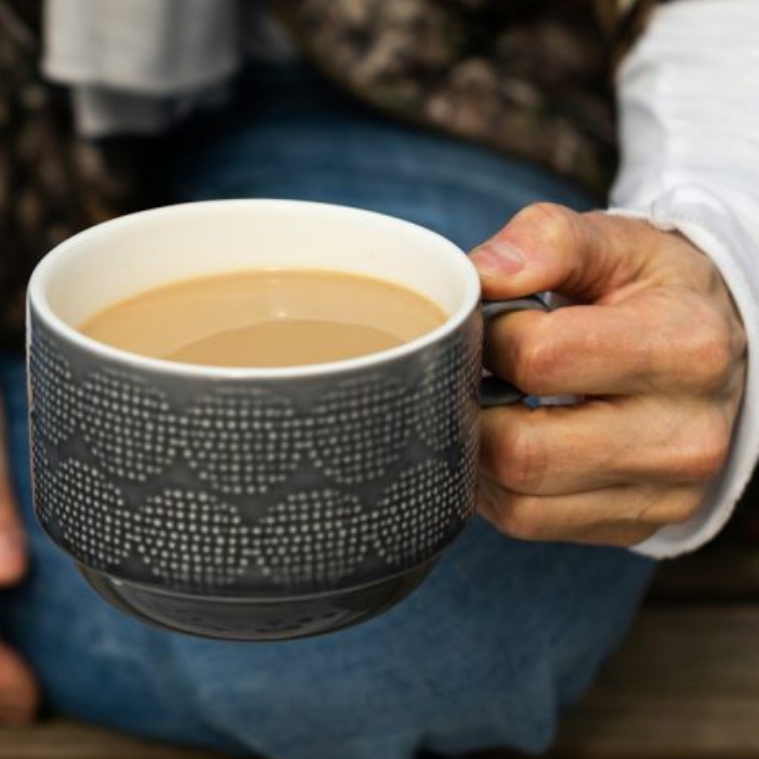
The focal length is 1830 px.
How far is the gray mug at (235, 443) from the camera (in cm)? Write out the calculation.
Endpoints: (27, 304), (539, 304)
Physical span ≈ 16.6 cm
Span in pixels = 539 − 27 = 512 px
Depth = focal length × physical span ÷ span in pixels = 1830 × 16.6 ÷ 512 = 59.3 cm
